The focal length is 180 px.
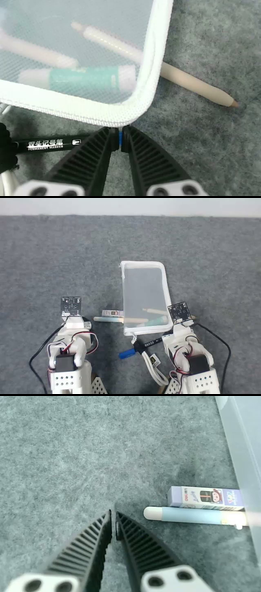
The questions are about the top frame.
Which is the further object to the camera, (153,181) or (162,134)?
(162,134)

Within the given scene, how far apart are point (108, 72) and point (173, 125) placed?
0.064m

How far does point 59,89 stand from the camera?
13.3 centimetres

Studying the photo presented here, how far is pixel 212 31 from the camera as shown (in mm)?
153

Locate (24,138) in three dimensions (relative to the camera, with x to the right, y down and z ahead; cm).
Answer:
(-7.9, 2.9, 13.2)

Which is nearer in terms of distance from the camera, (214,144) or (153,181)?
(153,181)

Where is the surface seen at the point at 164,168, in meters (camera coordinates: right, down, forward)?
(0.015, 0.034, 0.090)

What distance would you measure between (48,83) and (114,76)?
0.048 meters

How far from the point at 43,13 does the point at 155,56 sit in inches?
4.08

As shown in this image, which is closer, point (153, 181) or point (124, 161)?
point (153, 181)

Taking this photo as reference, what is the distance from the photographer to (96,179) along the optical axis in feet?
0.278

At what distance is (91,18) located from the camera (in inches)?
5.98

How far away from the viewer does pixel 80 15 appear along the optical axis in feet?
0.500

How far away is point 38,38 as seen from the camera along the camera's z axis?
0.148m

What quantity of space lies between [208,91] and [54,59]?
0.119 metres

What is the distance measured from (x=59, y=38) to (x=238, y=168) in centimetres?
16.9

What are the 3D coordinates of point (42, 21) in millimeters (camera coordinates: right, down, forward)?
(-75, -63, 151)

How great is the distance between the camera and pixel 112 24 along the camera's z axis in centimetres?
15.1

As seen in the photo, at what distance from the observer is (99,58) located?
144 millimetres

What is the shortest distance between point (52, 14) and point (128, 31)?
6.5cm

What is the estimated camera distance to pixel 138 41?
5.80 inches
